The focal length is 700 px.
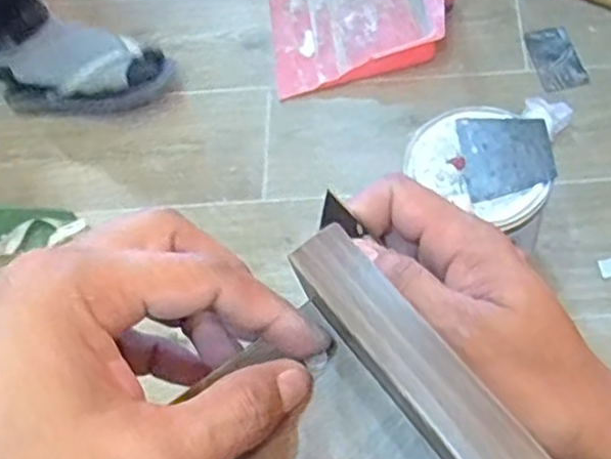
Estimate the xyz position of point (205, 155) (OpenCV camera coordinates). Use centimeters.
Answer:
(-13.9, -10.6, 107.4)

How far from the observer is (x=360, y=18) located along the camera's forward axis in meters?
1.151

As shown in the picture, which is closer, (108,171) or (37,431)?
(37,431)

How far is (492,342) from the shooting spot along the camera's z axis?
0.239 metres

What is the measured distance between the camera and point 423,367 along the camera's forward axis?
0.207 m

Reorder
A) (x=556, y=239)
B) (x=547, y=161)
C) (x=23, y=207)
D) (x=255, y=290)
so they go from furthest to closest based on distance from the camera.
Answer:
(x=23, y=207) → (x=556, y=239) → (x=547, y=161) → (x=255, y=290)

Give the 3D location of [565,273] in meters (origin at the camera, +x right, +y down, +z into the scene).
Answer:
(0.343, 0.057, 0.887)

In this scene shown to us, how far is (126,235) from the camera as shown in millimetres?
238

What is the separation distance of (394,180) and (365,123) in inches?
30.73

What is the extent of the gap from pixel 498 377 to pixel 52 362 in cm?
13.9

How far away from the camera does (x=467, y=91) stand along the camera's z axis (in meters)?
1.058

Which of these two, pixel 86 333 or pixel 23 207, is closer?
pixel 86 333

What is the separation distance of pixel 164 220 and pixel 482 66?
929 millimetres

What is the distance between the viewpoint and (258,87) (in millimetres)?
1115

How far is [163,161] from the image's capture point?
1.086 meters

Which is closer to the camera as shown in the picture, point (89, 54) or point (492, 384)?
point (492, 384)

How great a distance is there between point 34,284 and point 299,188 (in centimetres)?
81.5

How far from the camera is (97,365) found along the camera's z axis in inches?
7.85

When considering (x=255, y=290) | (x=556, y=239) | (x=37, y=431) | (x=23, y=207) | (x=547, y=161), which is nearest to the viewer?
(x=37, y=431)

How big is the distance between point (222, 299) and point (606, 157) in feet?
2.761

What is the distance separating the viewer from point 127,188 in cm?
107.6

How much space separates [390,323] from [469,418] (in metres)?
0.039

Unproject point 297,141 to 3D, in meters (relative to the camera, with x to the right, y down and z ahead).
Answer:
(-0.007, -0.126, 1.051)
